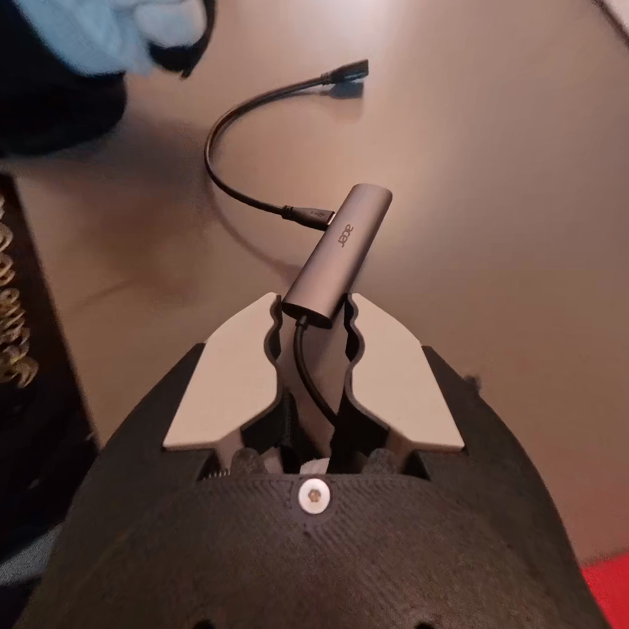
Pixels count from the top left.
Question: Tell me the distance from the camera to the spot at pixel (x=576, y=314).
Answer: 21cm.

Question: Is the spot at pixel (x=64, y=298) further away from the camera than the spot at pixel (x=406, y=7)?
Answer: No.

Question: Judging by depth only, is the spot at pixel (x=96, y=272) nearer to the viewer than the spot at pixel (x=388, y=390)?
Answer: No.

Question: What depth does the camera see the spot at pixel (x=596, y=168) at?
Answer: 23cm.

